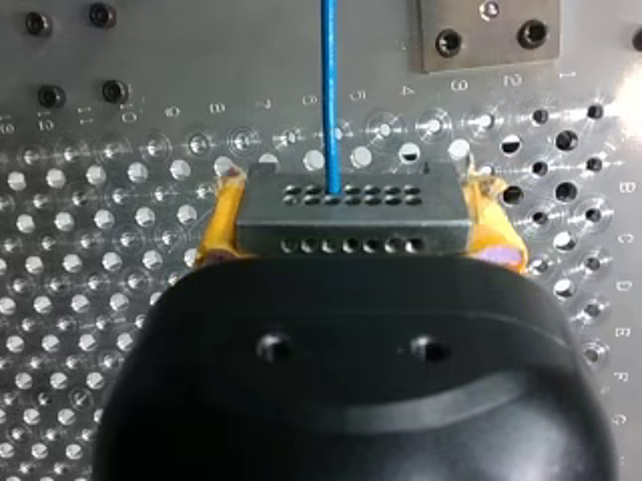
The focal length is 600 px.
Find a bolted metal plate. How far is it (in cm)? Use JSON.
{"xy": [492, 33], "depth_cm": 22.7}
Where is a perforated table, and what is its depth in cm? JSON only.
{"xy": [31, 301], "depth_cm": 29.5}
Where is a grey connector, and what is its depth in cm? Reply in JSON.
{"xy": [410, 229], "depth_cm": 11.7}
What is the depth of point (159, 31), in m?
0.251
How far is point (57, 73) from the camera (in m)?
0.263
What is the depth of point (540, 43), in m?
0.222
